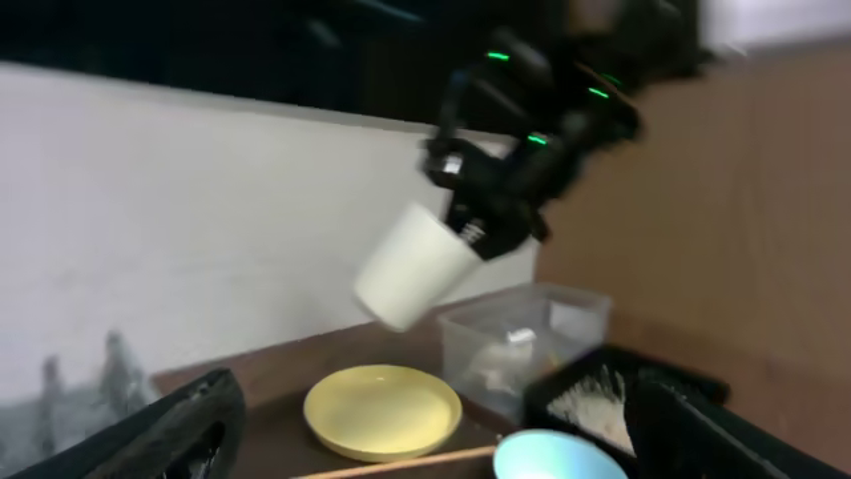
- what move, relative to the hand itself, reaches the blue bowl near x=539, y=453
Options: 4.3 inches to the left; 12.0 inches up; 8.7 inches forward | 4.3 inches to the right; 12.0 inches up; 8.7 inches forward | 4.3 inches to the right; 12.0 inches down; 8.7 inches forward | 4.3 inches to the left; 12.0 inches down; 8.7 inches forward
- 4.3 inches to the right; 12.0 inches down; 8.7 inches forward
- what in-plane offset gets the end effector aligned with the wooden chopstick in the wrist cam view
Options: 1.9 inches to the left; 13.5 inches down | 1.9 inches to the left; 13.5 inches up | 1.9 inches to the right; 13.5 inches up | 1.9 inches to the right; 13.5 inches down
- 1.9 inches to the right; 13.5 inches down
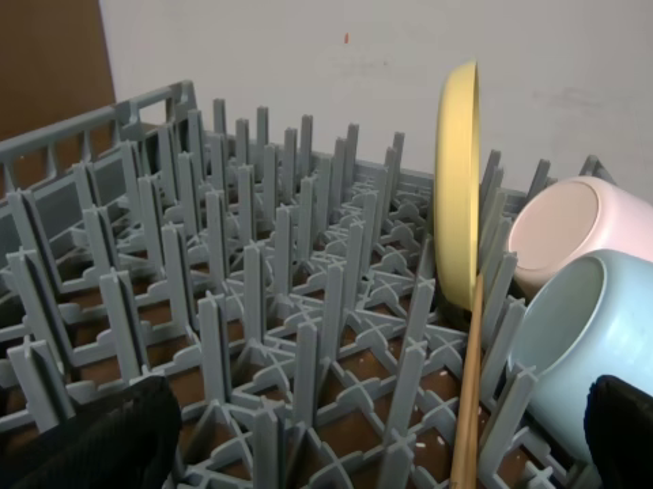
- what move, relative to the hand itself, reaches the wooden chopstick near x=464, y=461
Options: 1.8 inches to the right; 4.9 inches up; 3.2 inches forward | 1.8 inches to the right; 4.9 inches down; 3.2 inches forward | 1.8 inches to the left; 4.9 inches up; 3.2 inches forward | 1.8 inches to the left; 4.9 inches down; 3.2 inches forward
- 1.8 inches to the right; 4.9 inches down; 3.2 inches forward
